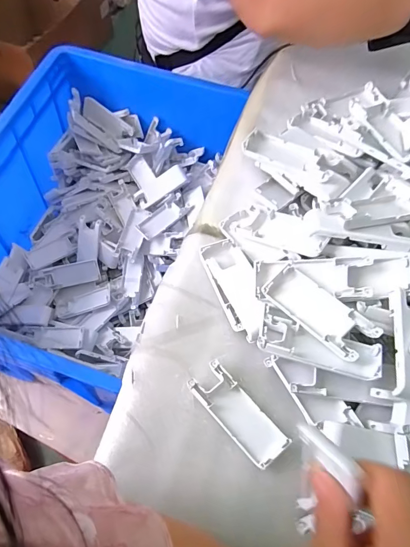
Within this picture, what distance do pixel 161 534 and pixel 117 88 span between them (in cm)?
71.8

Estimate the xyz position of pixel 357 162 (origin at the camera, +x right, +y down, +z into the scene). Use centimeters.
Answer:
(17.0, -11.5, 46.9)

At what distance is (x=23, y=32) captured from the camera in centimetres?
165.9

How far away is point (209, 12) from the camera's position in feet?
2.333

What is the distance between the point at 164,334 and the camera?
0.365 m

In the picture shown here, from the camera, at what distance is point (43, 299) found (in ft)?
2.056

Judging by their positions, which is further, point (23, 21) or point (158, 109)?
point (23, 21)

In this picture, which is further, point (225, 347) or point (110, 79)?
point (110, 79)

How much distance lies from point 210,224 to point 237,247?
0.052 m

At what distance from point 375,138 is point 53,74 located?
1.748 feet

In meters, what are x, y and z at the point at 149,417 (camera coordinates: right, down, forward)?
(-0.054, 0.141, 0.322)

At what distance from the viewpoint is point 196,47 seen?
750 mm

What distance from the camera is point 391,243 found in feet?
1.225

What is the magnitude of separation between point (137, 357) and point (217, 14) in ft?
2.036

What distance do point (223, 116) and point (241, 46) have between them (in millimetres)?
149

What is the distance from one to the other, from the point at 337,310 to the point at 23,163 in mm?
578

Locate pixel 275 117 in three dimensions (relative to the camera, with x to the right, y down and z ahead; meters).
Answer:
(0.088, -0.193, 0.546)

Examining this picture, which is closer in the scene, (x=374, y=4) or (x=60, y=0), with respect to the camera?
(x=374, y=4)

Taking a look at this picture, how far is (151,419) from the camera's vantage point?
0.321 m

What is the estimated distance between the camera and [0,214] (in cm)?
61.1

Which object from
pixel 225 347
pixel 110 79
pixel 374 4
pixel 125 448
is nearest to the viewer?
pixel 125 448

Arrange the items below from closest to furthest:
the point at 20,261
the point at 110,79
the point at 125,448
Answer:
the point at 125,448 → the point at 20,261 → the point at 110,79

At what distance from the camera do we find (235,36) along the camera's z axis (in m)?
0.753
